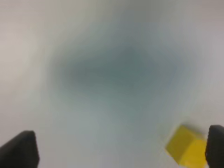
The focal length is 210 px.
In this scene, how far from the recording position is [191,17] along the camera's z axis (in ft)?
0.86

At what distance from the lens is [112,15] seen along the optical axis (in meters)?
0.24

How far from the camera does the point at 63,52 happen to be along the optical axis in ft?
0.80

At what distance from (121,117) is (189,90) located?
100mm

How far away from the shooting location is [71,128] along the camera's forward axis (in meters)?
0.27

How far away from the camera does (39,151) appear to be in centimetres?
26.5

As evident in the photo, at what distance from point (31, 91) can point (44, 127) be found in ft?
0.15

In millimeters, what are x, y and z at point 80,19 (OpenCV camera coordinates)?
(-36, -72, 237)

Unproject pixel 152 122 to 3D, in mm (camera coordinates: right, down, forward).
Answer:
(54, 52, 289)

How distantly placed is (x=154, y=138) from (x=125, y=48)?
0.433ft

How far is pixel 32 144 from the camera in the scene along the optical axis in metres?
0.11

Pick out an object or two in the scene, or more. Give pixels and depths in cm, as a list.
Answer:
- yellow block [185, 145]: 28.5 cm

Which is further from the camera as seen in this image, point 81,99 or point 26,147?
point 81,99

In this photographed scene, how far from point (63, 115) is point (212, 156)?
0.19 m

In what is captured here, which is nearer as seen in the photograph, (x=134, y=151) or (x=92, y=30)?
(x=92, y=30)

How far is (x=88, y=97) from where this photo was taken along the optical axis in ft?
0.86

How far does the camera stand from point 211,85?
29.5 cm
